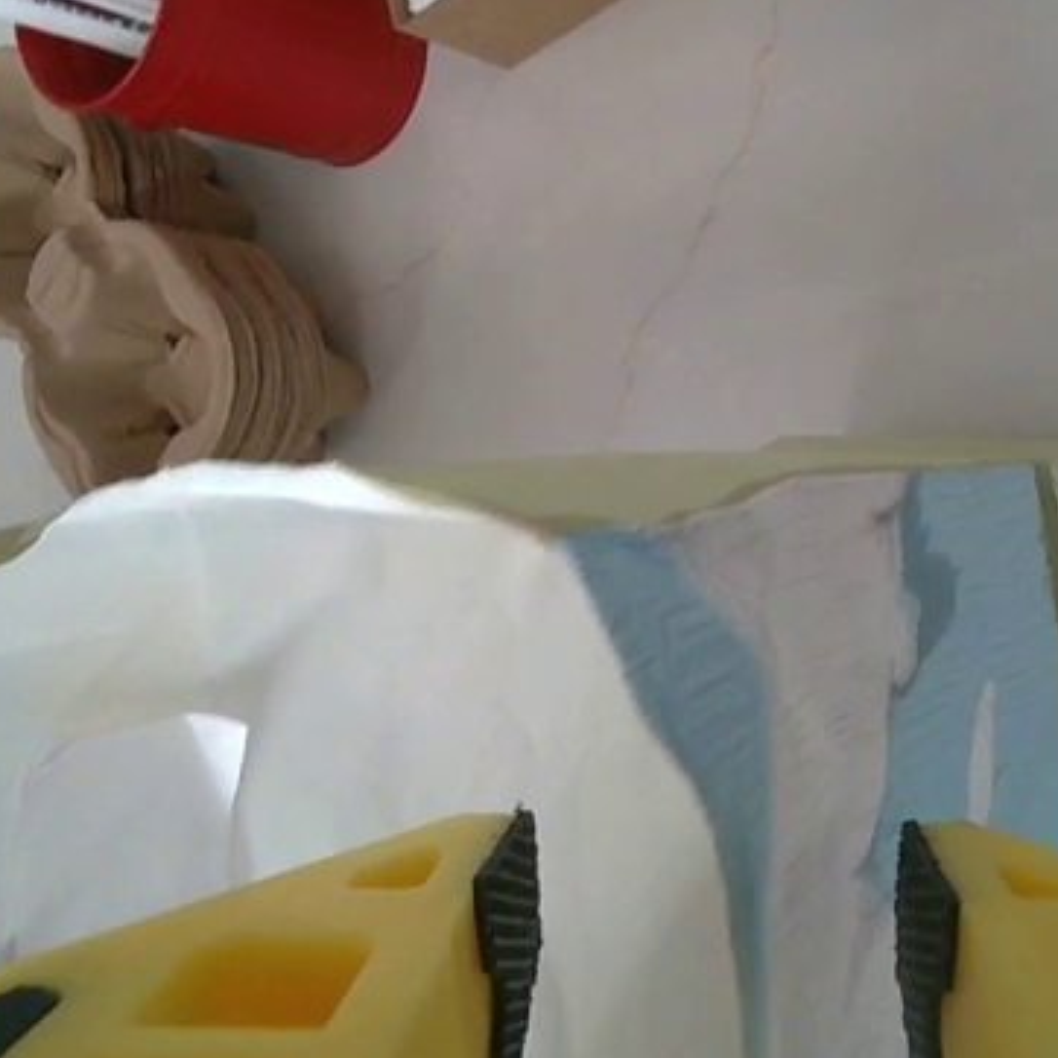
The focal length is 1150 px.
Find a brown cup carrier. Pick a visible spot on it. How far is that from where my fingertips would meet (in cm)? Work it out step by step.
Where the fingertips would meet: at (718, 869), depth ~ 9.4 cm
Brown cup carrier: at (197, 320), depth ~ 41.0 cm
Forward = object depth - fingertip depth = 41.0 - 9.4 = 31.6 cm
Right of the fingertips ~ -18.2 cm
Down from the fingertips ~ -8.3 cm
Total distance = sqrt(forward**2 + right**2 + down**2) = sqrt(31.6**2 + (-18.2)**2 + (-8.3)**2) = 37.4 cm
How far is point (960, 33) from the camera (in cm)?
34.5
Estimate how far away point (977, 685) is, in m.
0.164
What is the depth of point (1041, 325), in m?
0.334
